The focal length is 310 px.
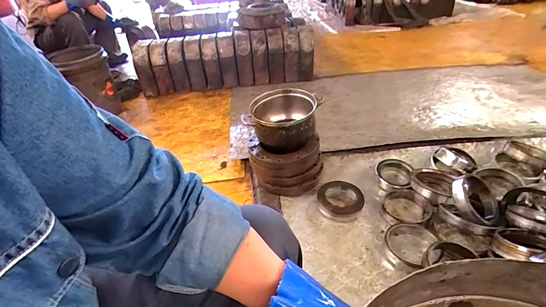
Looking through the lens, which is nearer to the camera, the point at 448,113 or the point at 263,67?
the point at 448,113

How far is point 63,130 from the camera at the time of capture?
0.222 meters

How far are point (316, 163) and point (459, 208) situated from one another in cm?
42.8

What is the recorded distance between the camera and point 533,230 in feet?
2.462

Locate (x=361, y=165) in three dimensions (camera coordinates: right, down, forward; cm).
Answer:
(31.7, 4.2, 109.4)

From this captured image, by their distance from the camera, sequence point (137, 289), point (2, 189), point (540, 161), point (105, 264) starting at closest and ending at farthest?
1. point (2, 189)
2. point (105, 264)
3. point (137, 289)
4. point (540, 161)

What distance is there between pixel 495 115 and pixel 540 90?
1.006 feet

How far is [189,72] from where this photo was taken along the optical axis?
1.810 metres

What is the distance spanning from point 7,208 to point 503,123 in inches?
60.24

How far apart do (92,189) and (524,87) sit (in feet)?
5.771

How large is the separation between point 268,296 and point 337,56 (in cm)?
212.3

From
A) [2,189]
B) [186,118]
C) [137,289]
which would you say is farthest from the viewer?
[186,118]

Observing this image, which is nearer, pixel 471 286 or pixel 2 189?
pixel 2 189

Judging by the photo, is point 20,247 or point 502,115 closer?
point 20,247

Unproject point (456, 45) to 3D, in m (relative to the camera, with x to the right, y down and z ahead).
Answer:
(1.108, -0.650, 1.848)

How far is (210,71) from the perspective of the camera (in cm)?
179.5

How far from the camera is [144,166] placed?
29.8cm

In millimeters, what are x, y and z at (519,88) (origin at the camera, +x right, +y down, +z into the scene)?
(1128, -300, 1402)

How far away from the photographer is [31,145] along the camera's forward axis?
20.5cm

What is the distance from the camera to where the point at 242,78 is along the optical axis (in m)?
1.876

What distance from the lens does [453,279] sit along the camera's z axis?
43.2 centimetres

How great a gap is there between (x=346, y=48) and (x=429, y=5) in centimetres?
64.2

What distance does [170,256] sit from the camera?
1.017 ft
